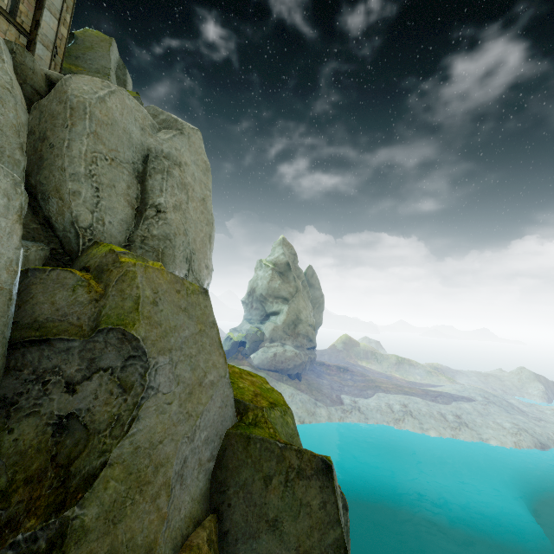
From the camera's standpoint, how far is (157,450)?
6.31 meters

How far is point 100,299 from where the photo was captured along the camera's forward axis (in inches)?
279

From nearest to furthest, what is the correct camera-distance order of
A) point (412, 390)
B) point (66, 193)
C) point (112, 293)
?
point (112, 293) < point (66, 193) < point (412, 390)

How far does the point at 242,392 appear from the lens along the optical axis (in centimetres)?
1020

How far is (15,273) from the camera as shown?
19.1ft

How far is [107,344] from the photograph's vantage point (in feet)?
21.6

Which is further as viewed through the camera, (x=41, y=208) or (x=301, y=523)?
(x=41, y=208)

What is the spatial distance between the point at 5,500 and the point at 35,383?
80.8 inches

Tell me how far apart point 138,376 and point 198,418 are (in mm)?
2015

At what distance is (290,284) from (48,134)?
51.9 meters

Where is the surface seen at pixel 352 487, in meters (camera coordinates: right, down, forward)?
(8.50, 23.66, 31.09)

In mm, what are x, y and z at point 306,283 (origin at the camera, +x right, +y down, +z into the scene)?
(7008, 1523, 65000)

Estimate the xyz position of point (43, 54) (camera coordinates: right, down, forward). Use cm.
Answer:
(-1032, -982, 1225)

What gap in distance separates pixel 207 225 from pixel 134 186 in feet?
14.9

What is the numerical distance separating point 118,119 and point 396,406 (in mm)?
49532

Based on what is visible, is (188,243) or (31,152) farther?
(188,243)

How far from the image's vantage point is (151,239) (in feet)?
36.2

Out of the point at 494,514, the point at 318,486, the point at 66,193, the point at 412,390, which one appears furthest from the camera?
the point at 412,390

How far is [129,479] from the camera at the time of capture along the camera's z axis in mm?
5723

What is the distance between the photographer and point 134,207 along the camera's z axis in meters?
11.0

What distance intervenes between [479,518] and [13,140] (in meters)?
43.5

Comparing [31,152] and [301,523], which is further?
[31,152]

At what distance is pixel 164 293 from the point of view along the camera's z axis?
805 centimetres
